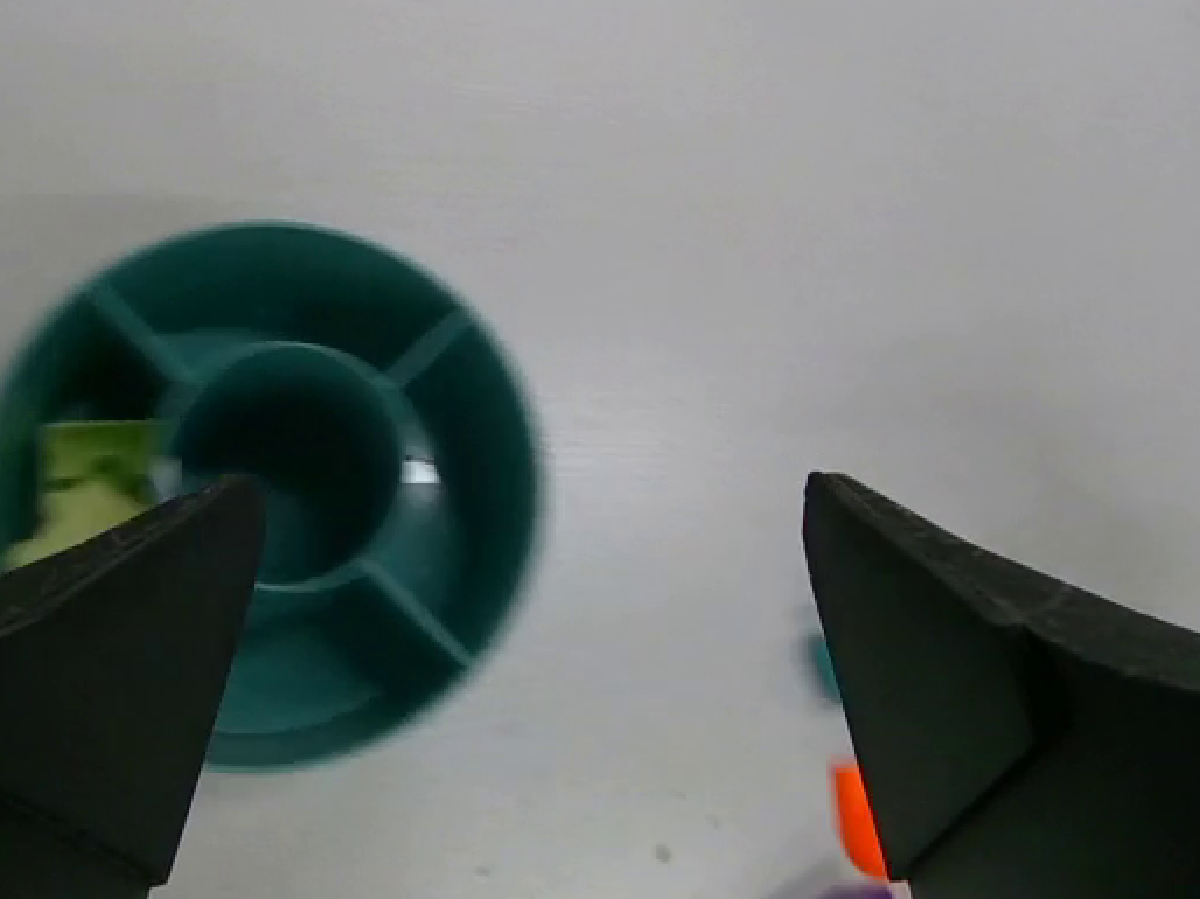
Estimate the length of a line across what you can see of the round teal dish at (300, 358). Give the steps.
True span ~ 15.0 cm
Edge pixels: (71, 298), (477, 657)
Apparent span = sqrt((477 - 71)**2 + (657 - 298)**2) = 542 px
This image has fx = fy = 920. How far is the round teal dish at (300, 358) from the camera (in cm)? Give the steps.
Distance from the camera = focal length * true span / apparent span = 920 * 15.0 / 542 = 25.5 cm
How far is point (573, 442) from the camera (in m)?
0.378
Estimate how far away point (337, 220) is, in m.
0.367
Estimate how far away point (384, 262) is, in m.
0.274
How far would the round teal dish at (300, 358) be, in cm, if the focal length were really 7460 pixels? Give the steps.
Distance from the camera = focal length * true span / apparent span = 7460 * 15.0 / 542 = 206.5 cm
